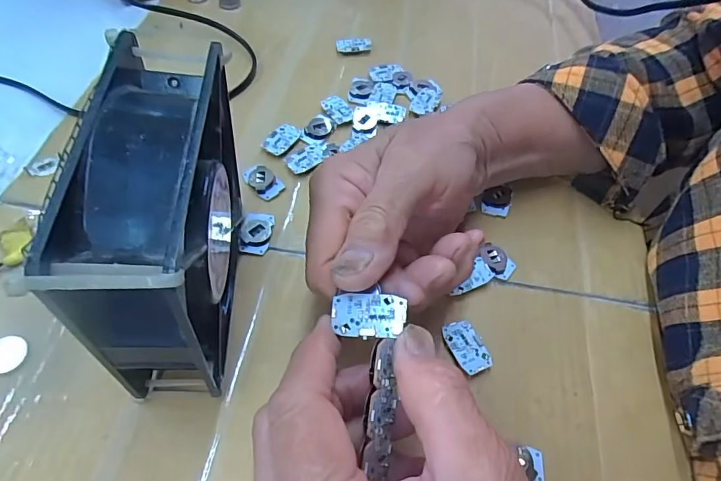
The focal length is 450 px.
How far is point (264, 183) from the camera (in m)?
0.293
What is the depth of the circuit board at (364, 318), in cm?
18.0
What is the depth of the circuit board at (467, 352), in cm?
24.3
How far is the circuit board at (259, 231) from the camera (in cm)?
27.3
